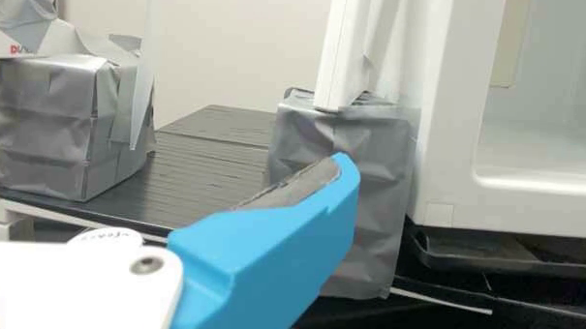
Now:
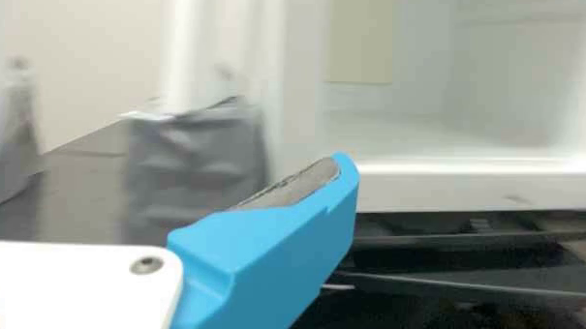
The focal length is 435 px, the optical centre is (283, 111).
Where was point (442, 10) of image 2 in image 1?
[576, 12]
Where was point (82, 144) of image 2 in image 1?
[183, 128]
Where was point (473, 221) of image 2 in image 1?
out of view
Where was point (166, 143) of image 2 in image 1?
[317, 139]
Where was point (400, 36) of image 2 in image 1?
[526, 38]
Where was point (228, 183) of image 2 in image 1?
[375, 187]
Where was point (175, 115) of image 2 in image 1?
[327, 111]
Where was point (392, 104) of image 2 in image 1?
[509, 111]
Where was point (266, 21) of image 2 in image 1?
[422, 16]
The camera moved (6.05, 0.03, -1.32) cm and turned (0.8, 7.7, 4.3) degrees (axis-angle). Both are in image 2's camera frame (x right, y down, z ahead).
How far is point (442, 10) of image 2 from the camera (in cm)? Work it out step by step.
Same point in image 1: (576, 12)
Lens distortion: small
Without the rotation = (576, 12) rotated by (-0.8, -7.7, -4.3) degrees = (490, 8)
Parallax in x = 490 - 442 = 48 px
Pixels from centre = 490 - 283 = 207 px
Depth = (focal length * move right - pixels from centre * move ahead) / parallax = (435 * 6.05 - 207 * (-1.32)) / 48 = (2631.75 - (-273.24)) / 48 = 2904.99 / 48 = 60.5 cm
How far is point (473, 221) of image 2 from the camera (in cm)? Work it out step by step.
Same point in image 1: out of view, so can't triangulate
Depth by eye ~ 35.3 cm
